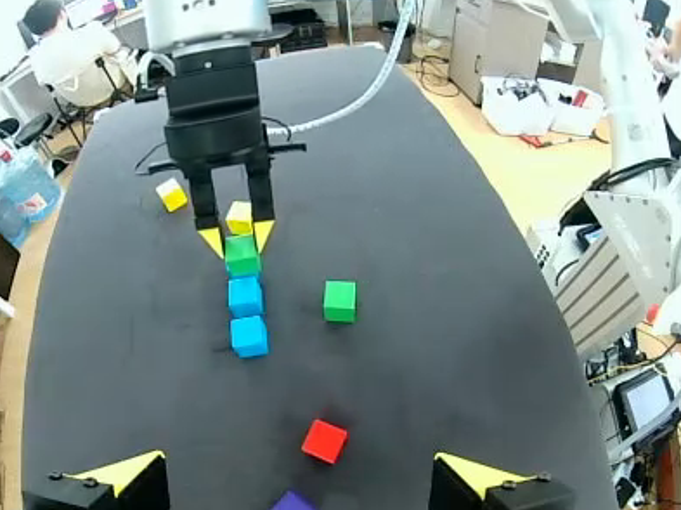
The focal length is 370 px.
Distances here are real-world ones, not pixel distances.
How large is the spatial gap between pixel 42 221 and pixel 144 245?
1.876 meters

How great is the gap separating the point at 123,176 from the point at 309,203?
0.344m

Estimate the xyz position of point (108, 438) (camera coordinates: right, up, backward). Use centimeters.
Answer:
(-24.6, -18.6, -29.3)

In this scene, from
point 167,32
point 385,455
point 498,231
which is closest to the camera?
point 167,32

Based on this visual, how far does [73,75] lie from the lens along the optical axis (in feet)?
4.728

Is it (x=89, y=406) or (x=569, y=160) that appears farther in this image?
(x=569, y=160)

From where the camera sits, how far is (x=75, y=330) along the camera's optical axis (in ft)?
1.217

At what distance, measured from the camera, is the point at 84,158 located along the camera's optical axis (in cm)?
60.0

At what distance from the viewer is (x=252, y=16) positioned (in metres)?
0.221

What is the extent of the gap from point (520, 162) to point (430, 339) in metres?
1.706

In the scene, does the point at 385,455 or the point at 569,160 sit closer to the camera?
the point at 385,455

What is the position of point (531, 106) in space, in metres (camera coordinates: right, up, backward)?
(1.057, 0.862, -1.714)

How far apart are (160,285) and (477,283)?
1.229 feet

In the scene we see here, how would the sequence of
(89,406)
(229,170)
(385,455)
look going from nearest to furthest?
1. (385,455)
2. (89,406)
3. (229,170)

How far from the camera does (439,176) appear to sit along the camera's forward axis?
500 mm

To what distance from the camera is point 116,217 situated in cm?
48.3

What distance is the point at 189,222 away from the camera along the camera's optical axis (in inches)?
18.25

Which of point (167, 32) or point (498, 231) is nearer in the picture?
point (167, 32)

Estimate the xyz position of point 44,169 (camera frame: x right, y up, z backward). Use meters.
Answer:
(-1.663, 0.604, -1.569)

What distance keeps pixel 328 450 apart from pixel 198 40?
0.335 meters

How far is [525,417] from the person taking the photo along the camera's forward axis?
0.307 meters

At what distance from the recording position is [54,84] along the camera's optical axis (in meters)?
1.424

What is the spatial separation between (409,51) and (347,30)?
56.7cm
